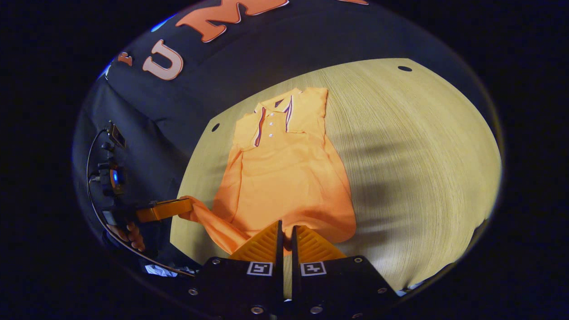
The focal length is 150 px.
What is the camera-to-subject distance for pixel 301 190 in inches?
9.08

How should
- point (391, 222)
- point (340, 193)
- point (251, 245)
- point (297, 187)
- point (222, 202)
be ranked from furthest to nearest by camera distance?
1. point (222, 202)
2. point (297, 187)
3. point (340, 193)
4. point (391, 222)
5. point (251, 245)

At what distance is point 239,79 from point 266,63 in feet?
0.44

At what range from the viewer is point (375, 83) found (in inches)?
10.55

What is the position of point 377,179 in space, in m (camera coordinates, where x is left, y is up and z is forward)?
(-0.137, -0.031, 0.180)

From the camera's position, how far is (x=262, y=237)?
108 mm

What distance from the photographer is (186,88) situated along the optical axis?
45.4 cm

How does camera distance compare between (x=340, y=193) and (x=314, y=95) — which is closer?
(x=340, y=193)

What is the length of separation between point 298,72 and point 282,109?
0.761 feet

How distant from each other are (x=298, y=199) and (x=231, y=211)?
0.491ft

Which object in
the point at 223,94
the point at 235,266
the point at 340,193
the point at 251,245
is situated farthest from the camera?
the point at 223,94

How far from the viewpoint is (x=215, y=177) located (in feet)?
1.22

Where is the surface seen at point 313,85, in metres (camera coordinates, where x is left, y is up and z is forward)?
(-0.087, 0.253, 0.377)

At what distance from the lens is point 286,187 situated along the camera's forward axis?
0.815 ft

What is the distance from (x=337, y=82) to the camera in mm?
336

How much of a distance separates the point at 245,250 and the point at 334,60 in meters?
0.59

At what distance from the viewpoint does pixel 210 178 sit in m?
0.39

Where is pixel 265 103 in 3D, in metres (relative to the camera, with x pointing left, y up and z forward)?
(0.061, 0.204, 0.431)

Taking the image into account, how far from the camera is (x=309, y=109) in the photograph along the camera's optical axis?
12.21 inches

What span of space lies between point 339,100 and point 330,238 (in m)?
0.31

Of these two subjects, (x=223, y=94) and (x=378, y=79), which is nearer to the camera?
(x=378, y=79)

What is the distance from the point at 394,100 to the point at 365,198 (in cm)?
24.1

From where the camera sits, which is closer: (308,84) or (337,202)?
(337,202)
